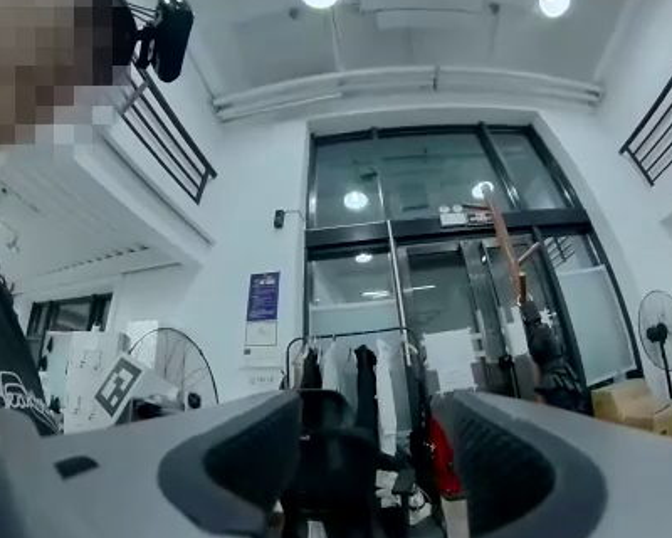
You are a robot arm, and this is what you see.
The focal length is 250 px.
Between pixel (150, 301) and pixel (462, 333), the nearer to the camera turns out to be pixel (462, 333).
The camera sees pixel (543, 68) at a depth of 2.70 m.
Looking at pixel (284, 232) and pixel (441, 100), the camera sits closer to pixel (284, 232).
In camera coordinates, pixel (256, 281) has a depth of 2.31 m.
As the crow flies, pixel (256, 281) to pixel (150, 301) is 1.33 m.
